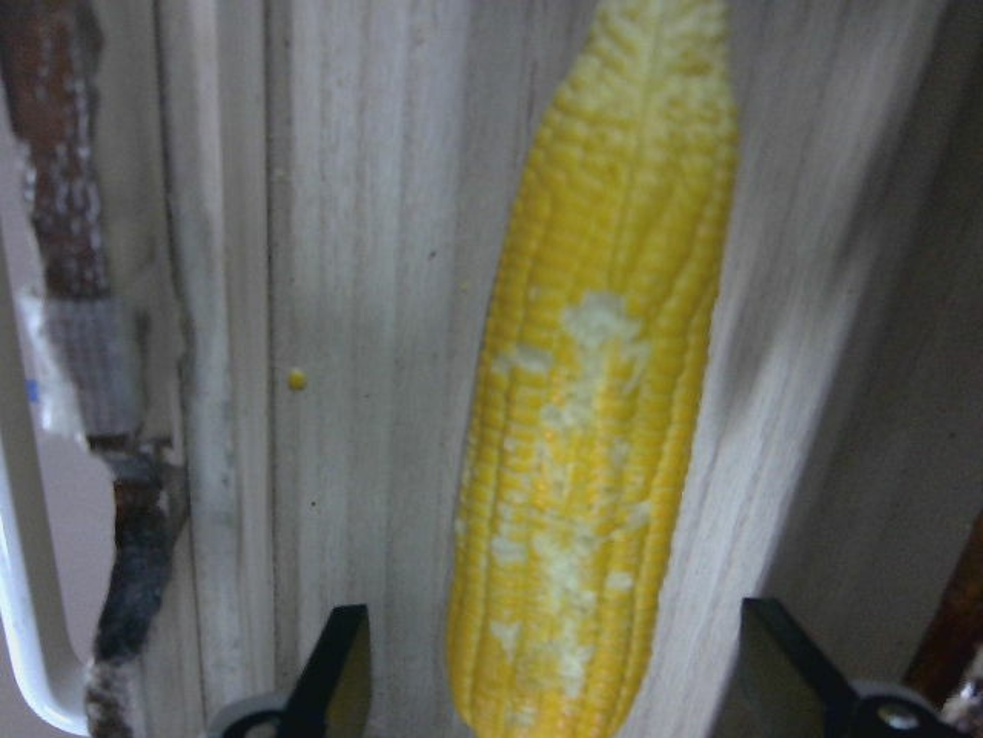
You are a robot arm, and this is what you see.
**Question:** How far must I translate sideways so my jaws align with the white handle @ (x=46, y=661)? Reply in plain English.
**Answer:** For the fingers to line up with the white handle @ (x=46, y=661), the hand should shift 11.9 centimetres left.

